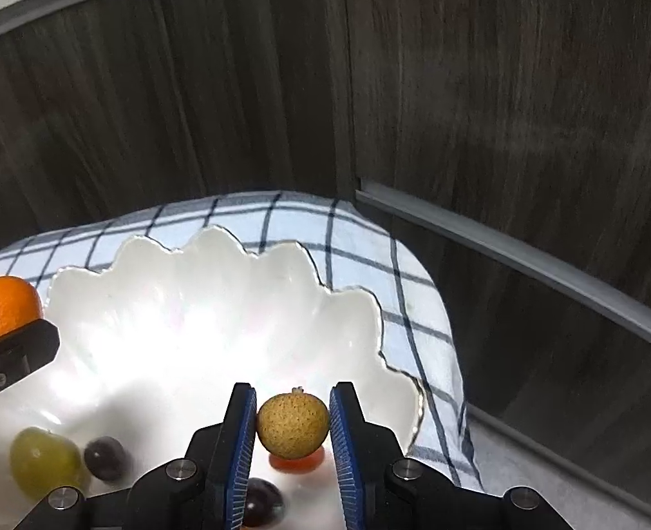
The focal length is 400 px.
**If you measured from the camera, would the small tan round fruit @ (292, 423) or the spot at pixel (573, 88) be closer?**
The nearer one is the small tan round fruit @ (292, 423).

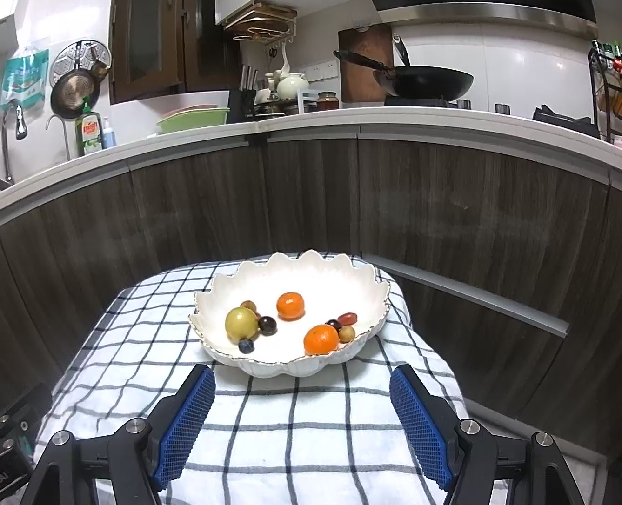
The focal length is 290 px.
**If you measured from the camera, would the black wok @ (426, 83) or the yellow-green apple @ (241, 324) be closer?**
The nearer one is the yellow-green apple.

